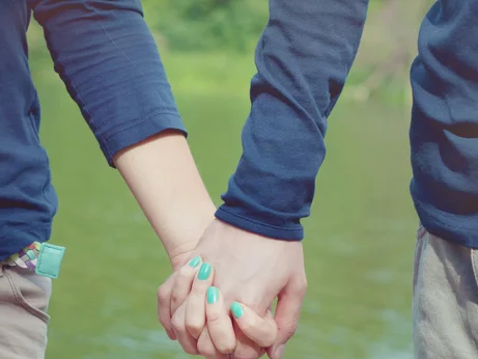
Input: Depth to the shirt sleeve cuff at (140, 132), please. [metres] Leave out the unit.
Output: 2.10
